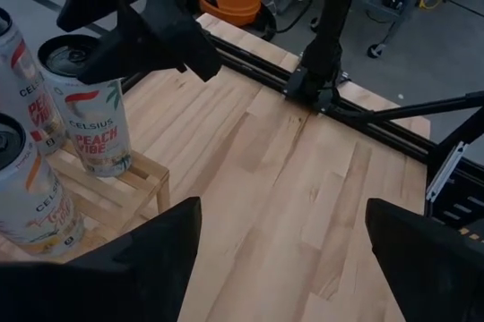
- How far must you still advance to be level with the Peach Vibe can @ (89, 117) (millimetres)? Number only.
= 158
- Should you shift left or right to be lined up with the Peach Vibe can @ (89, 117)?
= left
